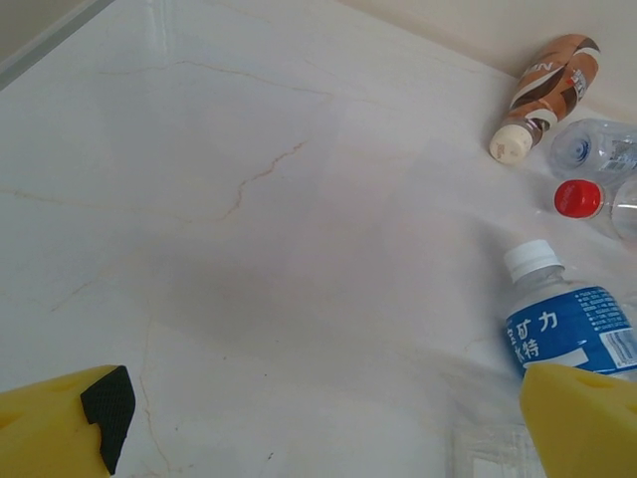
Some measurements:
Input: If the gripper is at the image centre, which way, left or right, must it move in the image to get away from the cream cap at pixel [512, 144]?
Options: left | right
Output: left
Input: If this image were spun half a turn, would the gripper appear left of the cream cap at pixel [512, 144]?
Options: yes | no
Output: no
